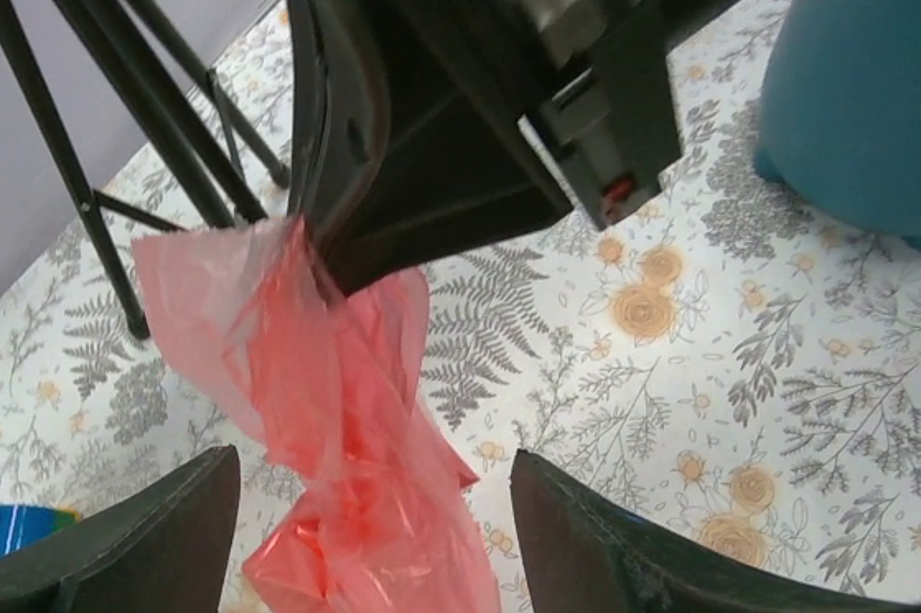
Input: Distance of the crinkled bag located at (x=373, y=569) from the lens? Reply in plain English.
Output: The camera's distance to the crinkled bag comes out to 199 mm.
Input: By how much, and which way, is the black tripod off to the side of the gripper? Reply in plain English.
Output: Measured left/right from the fingertips, the black tripod sits 121 mm left.
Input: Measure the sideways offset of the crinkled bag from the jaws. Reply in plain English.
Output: The TCP must translate sideways to align with the crinkled bag, by 1 mm left.
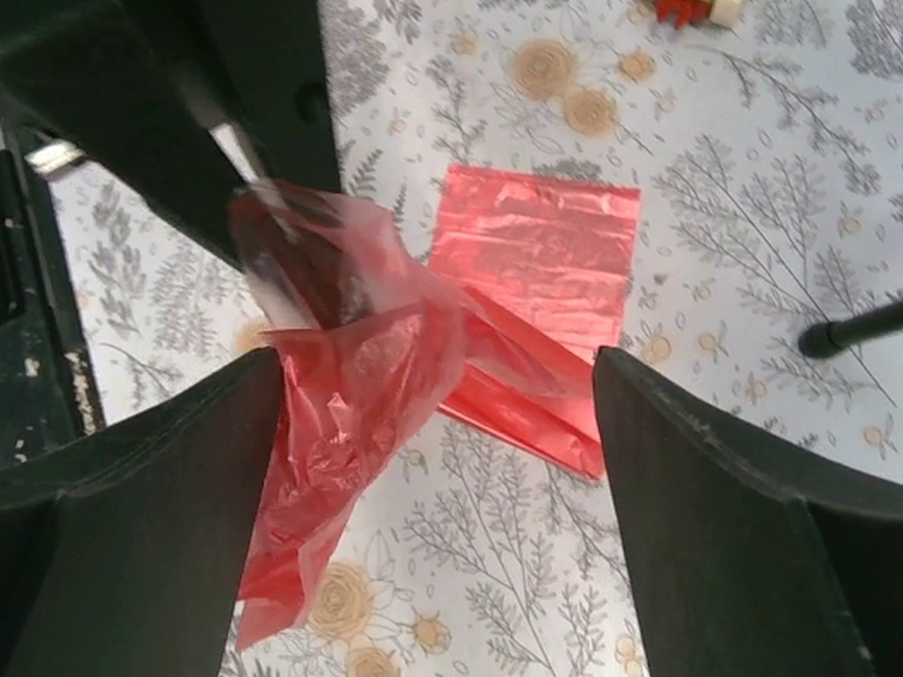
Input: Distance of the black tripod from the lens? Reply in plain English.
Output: The camera's distance to the black tripod comes out to 321 mm.
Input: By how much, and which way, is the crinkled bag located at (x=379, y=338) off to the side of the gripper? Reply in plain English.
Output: Measured left/right from the fingertips, the crinkled bag sits 13 mm left.
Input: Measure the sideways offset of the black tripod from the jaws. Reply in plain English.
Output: The TCP must translate sideways to align with the black tripod, by 184 mm right.
